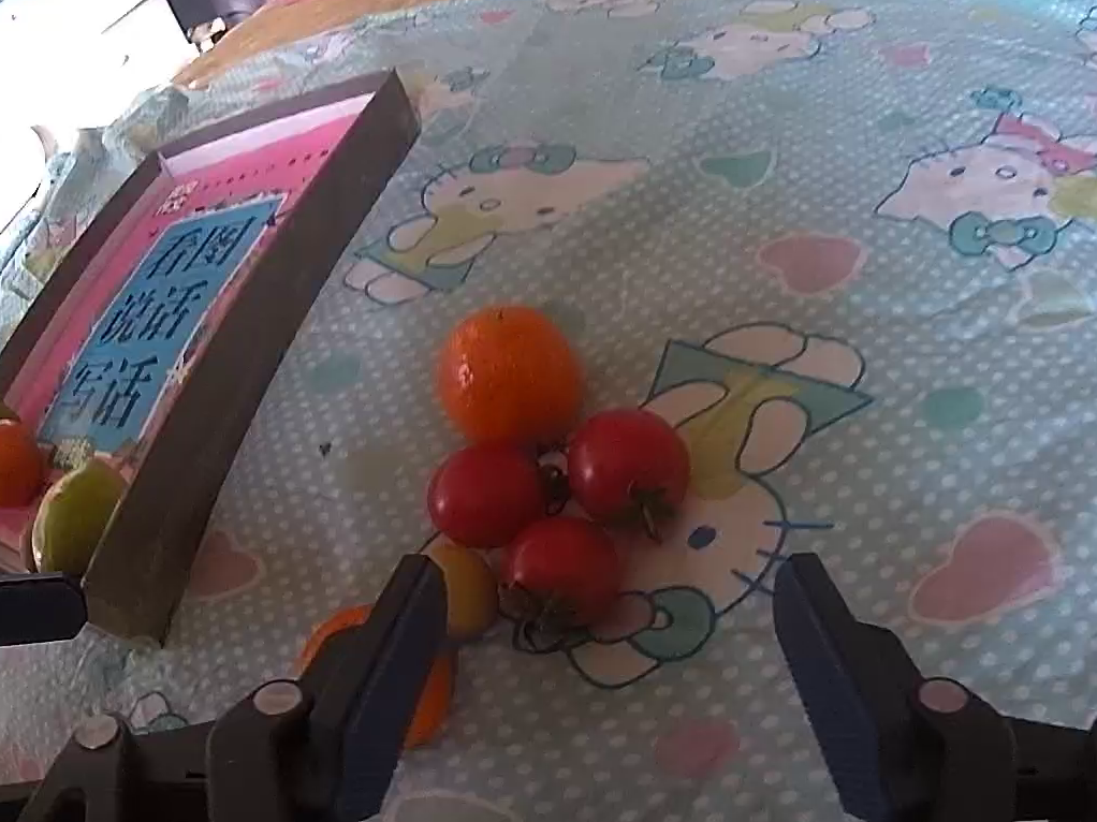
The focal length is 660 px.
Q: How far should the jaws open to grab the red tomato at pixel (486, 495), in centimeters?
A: 3.2 centimeters
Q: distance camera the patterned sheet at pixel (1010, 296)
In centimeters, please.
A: 18.2 centimeters
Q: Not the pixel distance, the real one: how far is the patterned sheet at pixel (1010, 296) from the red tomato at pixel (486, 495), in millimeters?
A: 170 millimeters
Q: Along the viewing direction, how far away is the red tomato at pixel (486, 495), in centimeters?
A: 16.4 centimeters
